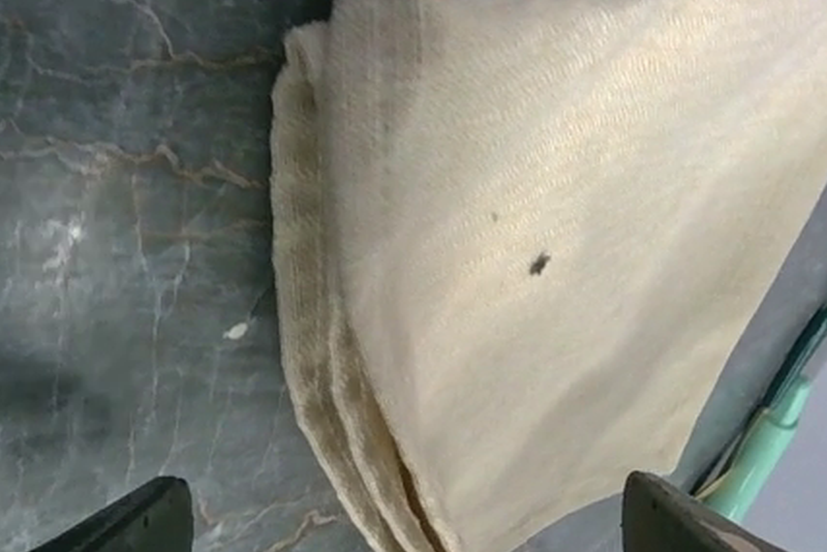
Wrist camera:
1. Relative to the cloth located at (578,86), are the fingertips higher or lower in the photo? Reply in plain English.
The fingertips are lower in the photo.
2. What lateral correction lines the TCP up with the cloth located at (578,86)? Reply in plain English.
33 millimeters right, roughly.
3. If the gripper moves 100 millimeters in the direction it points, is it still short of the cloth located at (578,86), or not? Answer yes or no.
No
